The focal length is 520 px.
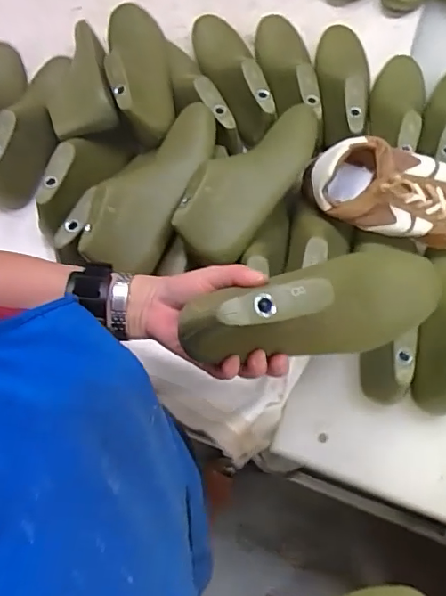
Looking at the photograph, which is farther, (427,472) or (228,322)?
(427,472)

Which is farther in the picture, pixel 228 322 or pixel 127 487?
pixel 228 322

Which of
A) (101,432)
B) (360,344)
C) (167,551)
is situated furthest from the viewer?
(360,344)

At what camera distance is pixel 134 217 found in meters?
0.582

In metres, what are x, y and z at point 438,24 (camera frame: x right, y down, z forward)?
(0.371, -0.471, 0.887)

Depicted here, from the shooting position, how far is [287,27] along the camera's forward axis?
77.2 cm

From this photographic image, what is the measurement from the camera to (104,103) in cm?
62.9

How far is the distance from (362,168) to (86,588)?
568 millimetres

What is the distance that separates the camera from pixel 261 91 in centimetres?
66.9

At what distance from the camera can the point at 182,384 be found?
2.065 ft

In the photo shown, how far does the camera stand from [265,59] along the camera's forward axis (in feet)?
2.500

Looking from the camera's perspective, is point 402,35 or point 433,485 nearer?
point 433,485

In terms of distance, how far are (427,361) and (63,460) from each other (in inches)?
17.34

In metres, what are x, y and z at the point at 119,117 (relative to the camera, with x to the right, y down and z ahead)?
(-0.128, -0.224, 0.633)

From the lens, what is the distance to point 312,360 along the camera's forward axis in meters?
0.602

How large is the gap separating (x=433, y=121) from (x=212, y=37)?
1.165ft

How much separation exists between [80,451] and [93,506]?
0.027 meters

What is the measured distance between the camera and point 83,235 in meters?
0.566

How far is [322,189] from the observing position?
61.2 centimetres

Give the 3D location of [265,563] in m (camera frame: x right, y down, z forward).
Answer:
(0.101, 0.627, 1.252)

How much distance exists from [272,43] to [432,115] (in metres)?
0.256

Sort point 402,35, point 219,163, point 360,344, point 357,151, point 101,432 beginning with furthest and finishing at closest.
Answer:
1. point 402,35
2. point 357,151
3. point 219,163
4. point 360,344
5. point 101,432

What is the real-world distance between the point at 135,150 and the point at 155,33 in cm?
18.7
